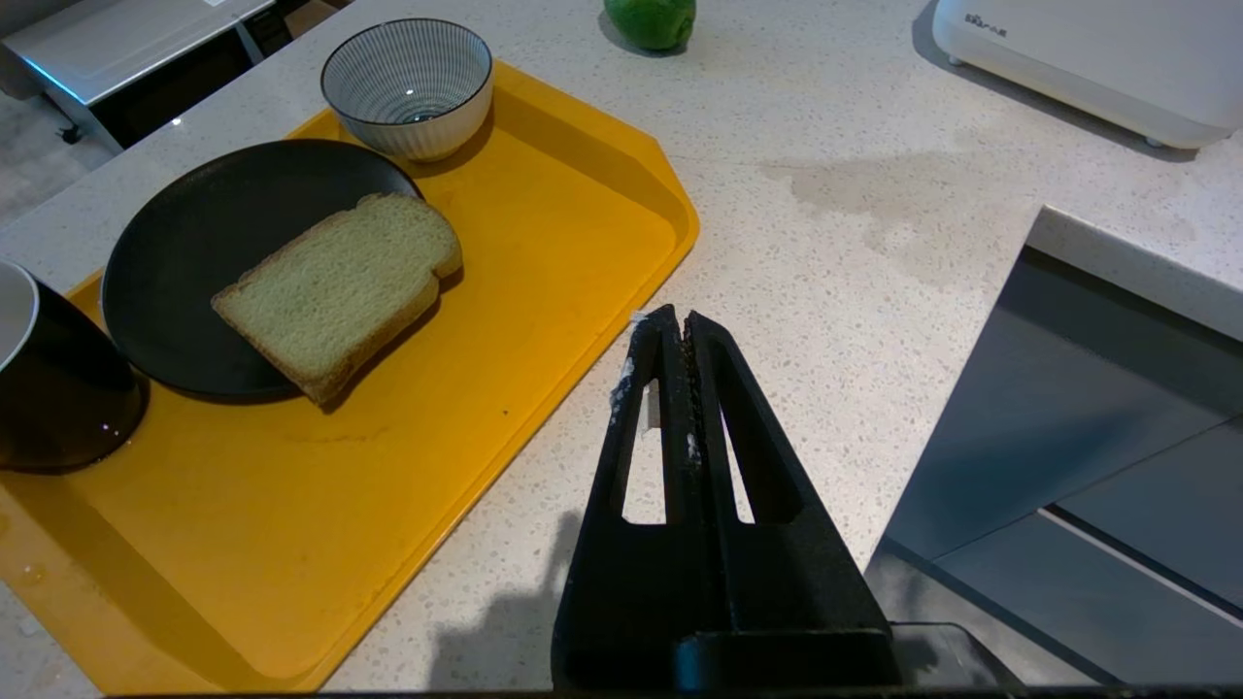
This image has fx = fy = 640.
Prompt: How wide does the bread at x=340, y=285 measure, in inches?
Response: About 5.2 in.

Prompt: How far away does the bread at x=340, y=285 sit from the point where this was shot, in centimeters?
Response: About 37.5 cm.

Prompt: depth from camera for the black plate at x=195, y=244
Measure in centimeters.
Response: About 42.1 cm.

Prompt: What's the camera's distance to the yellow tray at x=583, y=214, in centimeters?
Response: About 45.3 cm.

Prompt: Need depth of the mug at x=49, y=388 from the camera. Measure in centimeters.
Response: About 30.8 cm.

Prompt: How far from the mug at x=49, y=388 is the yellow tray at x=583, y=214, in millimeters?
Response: About 312 mm.

